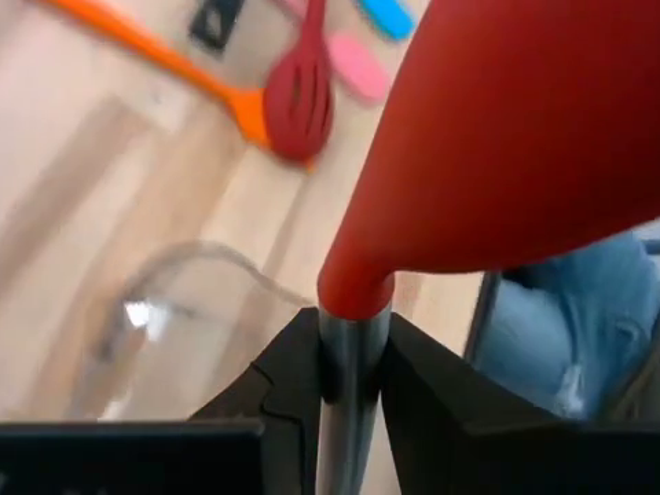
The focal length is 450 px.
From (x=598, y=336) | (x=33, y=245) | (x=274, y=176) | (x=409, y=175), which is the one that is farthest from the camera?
(x=598, y=336)

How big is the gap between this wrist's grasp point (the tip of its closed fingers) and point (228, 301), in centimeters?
15.6

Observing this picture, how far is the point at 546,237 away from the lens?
5.7cm

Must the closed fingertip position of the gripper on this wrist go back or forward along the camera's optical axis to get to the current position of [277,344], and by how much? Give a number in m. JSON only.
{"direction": "back", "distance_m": 0.025}

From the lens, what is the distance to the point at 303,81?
0.938 feet

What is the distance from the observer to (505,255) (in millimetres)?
62

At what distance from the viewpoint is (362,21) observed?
344 millimetres

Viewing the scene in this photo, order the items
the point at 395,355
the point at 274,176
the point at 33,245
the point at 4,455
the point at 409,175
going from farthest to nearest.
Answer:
the point at 274,176 > the point at 33,245 > the point at 395,355 > the point at 409,175 > the point at 4,455

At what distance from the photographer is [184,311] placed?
23.8 cm

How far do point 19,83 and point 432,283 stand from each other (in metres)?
0.288

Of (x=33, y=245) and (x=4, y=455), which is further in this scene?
(x=33, y=245)

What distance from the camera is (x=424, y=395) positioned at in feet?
0.226

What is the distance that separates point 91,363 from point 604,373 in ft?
2.528

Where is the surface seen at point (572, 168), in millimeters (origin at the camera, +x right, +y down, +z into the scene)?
(27, -9, 50)

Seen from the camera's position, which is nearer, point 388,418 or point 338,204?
point 388,418

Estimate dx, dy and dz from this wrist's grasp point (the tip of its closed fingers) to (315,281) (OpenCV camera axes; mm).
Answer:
(-14, 2, 177)

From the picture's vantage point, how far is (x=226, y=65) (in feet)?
0.896

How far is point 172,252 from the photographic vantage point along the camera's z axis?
0.239 m

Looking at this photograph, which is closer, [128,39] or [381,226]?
[381,226]

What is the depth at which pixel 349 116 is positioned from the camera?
32.2cm

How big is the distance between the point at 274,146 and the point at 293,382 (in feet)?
0.756

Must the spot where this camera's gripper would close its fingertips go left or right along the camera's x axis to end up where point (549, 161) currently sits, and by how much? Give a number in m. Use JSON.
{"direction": "right", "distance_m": 0.020}

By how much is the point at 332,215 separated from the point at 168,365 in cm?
14.0

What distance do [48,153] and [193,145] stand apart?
74 mm

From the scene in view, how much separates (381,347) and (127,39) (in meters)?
0.235

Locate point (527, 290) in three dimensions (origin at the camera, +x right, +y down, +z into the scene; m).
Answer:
(0.319, 0.070, 0.738)

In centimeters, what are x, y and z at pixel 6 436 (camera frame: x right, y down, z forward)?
(-2.5, 1.5, 3.3)
